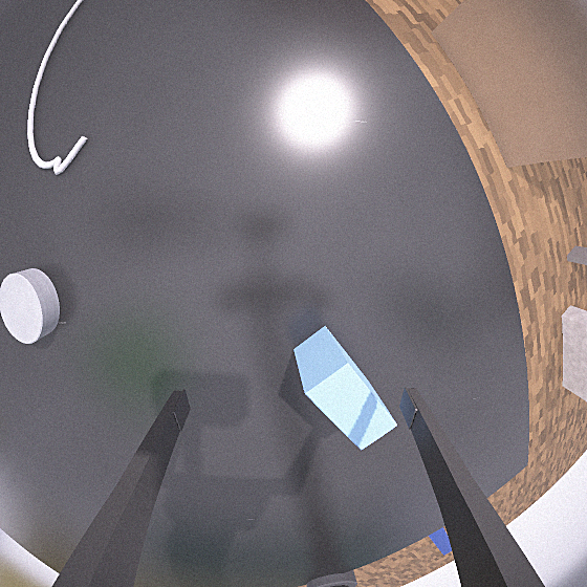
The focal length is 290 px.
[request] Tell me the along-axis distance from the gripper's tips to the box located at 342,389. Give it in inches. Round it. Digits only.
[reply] 1
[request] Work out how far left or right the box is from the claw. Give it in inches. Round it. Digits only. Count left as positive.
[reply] -1
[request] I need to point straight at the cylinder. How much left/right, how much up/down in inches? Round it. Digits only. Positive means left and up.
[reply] 8, 1
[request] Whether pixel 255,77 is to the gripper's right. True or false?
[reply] false
